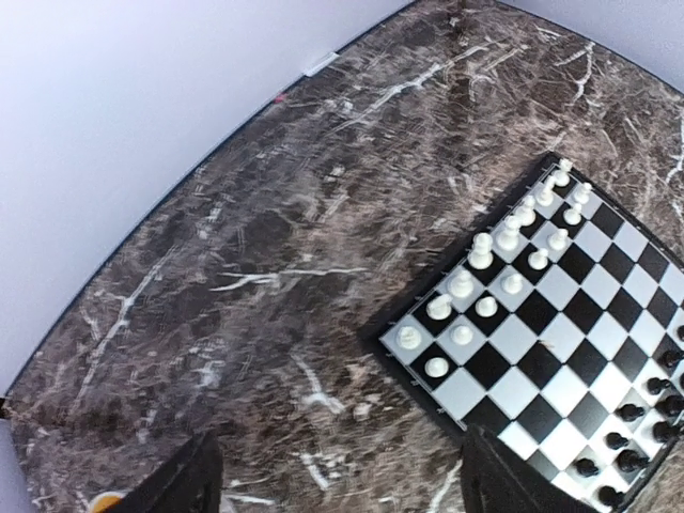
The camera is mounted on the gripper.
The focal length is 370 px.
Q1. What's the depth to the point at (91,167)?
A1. 39.1 cm

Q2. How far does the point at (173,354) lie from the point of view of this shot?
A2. 37.1 cm

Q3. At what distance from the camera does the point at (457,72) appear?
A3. 43.3 cm

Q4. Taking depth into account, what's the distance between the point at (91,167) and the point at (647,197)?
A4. 66.4 cm

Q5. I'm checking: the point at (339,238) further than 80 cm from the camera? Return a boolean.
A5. false

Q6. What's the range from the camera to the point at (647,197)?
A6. 29.7 cm

